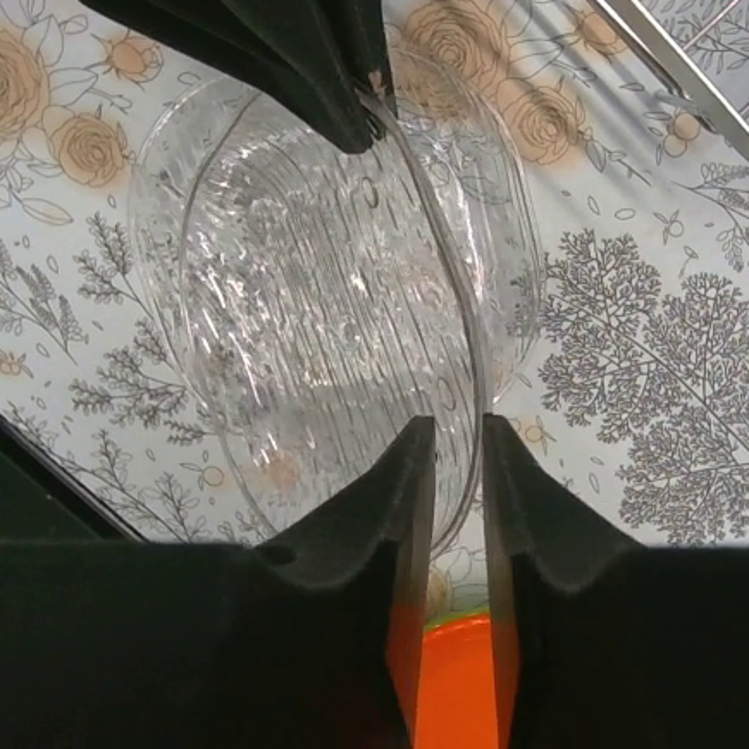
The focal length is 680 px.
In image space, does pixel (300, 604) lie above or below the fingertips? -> In the photo, pixel (300, 604) is below the fingertips.
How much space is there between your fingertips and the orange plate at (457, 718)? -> The orange plate at (457, 718) is 209mm away.
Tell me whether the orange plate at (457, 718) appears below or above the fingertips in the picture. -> In the picture, the orange plate at (457, 718) is below the fingertips.
